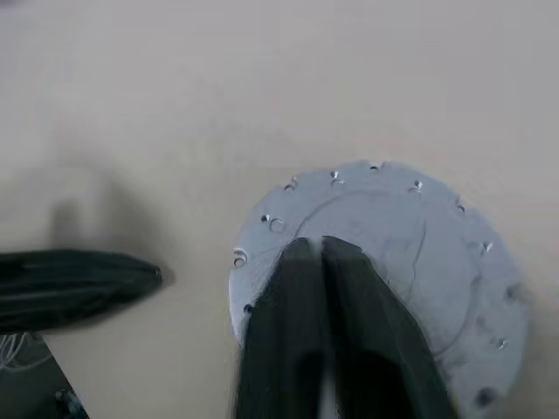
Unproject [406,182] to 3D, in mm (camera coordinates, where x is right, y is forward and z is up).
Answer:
(42, 111, 9)

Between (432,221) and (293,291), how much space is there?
5.7 cm

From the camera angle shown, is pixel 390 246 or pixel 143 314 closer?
pixel 390 246

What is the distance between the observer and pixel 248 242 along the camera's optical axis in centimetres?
10.9

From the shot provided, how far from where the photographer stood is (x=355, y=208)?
10.9 cm

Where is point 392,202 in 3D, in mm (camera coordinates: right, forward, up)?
(37, 108, 2)

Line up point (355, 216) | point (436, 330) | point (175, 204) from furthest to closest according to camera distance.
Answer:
point (175, 204) > point (355, 216) > point (436, 330)

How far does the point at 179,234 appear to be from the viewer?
17.9 cm

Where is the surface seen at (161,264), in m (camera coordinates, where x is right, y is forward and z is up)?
(-0.056, 0.169, -0.027)

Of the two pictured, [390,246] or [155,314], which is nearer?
[390,246]

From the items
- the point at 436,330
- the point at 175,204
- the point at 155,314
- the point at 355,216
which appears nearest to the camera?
the point at 436,330

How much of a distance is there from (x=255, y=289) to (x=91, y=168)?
17.2 centimetres

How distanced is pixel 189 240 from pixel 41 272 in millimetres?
65

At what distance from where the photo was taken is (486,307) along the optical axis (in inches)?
3.47

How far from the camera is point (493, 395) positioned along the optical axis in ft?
0.26

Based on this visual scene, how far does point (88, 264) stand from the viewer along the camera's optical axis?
14.9 centimetres

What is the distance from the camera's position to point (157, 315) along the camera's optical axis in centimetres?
15.3

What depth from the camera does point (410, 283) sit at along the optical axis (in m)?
0.09

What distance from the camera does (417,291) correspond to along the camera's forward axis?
91 millimetres

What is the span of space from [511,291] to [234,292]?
76 millimetres

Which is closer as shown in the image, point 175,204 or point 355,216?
point 355,216

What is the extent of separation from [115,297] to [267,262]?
3.24 inches
